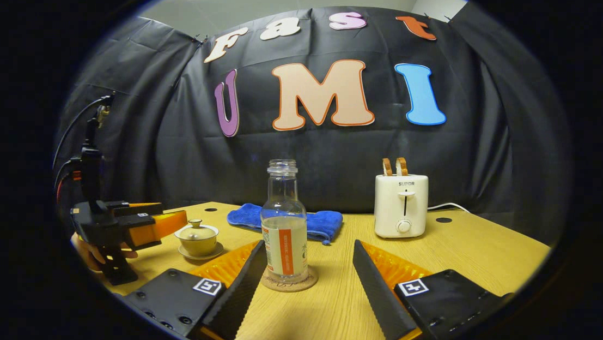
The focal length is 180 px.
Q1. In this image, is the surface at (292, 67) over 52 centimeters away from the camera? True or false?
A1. True.

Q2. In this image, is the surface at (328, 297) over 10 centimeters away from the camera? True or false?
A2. True.

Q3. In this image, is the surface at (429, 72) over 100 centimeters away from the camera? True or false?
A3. False.

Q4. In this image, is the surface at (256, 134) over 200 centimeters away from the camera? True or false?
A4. False.

